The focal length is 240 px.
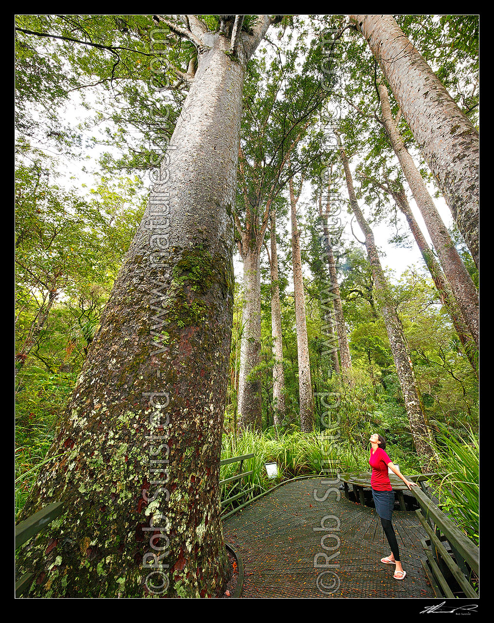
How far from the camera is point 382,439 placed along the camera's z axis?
2.59m

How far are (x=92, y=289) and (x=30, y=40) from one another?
13.9 feet

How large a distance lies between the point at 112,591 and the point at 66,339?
14.7ft

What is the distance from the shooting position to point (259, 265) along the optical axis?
6625 millimetres

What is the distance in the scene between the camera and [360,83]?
7.09 meters

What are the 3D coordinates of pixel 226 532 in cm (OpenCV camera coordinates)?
(-23, 239, 263)

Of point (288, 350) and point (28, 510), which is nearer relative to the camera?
point (28, 510)

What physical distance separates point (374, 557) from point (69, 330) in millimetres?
4218

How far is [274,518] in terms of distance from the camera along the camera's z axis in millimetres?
2953

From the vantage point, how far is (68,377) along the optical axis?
3.67 meters

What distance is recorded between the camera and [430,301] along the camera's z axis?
7656 mm

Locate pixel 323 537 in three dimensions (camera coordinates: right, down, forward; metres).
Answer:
(0.78, 2.29, 2.47)

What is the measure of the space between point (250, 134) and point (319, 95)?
1.98m

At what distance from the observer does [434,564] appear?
160 cm

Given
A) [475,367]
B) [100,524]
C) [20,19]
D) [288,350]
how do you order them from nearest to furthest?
[100,524], [20,19], [475,367], [288,350]

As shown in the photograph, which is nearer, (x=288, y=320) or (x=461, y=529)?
(x=461, y=529)

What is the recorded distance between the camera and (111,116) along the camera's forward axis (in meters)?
5.50

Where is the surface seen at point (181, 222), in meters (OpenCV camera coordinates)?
(-0.42, -0.56, 1.55)

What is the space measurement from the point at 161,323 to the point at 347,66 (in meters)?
9.31

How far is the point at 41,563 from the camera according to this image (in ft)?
2.61

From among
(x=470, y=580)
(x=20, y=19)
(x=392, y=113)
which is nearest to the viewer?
(x=470, y=580)

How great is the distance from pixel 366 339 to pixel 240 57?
1308 centimetres

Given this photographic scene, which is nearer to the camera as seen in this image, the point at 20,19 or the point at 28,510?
the point at 28,510
